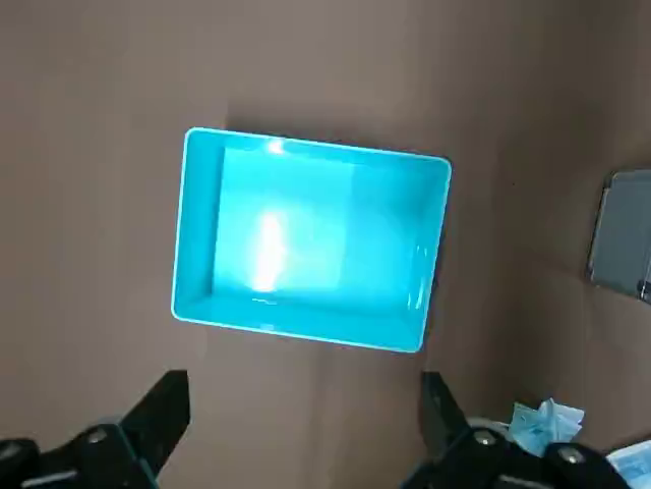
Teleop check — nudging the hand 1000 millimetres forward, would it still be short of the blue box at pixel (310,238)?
no
